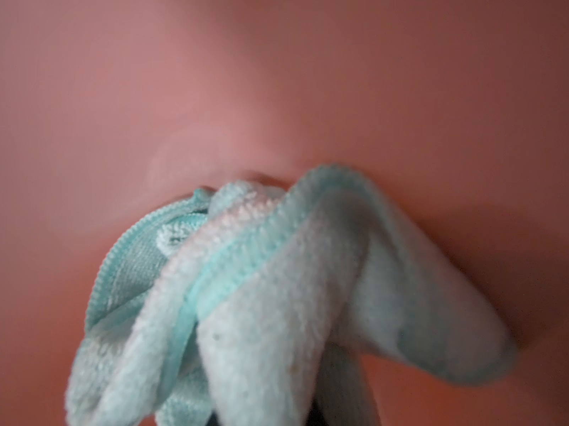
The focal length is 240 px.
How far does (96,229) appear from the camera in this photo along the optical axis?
0.296 ft

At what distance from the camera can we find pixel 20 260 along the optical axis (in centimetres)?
9.2

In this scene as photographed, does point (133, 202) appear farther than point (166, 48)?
Yes

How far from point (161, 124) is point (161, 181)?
1.9cm

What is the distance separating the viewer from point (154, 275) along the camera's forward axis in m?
0.086

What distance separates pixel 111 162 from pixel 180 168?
24 mm

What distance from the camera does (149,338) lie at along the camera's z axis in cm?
6.0

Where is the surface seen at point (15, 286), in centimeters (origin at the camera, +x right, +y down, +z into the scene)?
(-11.7, 3.0, 9.6)

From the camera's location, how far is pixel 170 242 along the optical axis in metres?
0.082

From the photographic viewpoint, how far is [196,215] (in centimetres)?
7.9

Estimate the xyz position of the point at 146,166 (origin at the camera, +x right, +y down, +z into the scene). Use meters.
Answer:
(-0.049, -0.015, 0.081)

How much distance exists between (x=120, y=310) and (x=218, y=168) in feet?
0.198

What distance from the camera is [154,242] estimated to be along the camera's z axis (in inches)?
3.26

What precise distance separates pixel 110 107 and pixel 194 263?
5.2 centimetres

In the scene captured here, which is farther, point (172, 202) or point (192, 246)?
point (172, 202)

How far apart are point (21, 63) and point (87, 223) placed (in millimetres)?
52

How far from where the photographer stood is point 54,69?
61 mm

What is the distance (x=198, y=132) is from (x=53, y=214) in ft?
0.220

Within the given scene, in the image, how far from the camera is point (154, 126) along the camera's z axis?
0.074 metres

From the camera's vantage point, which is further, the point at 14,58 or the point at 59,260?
the point at 59,260

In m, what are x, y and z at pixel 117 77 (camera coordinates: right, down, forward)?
(-0.047, -0.035, 0.063)
